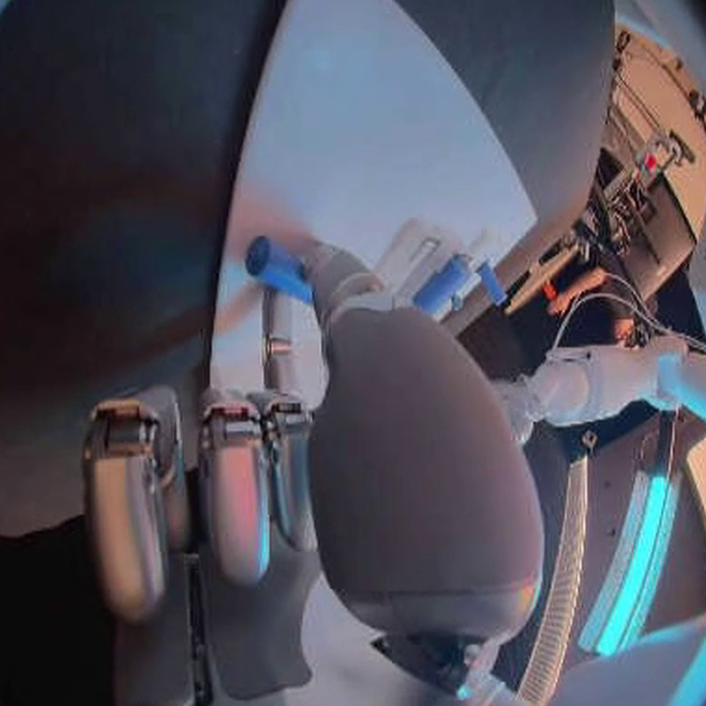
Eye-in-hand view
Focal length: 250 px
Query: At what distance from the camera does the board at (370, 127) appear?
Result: About 0.085m.
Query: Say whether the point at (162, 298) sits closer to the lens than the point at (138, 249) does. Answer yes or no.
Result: No.
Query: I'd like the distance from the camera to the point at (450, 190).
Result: About 0.145m.
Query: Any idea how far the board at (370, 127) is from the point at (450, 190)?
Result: About 0.083m.
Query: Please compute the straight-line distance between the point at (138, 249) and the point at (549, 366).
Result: About 0.535m.
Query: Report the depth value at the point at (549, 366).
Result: About 0.379m.
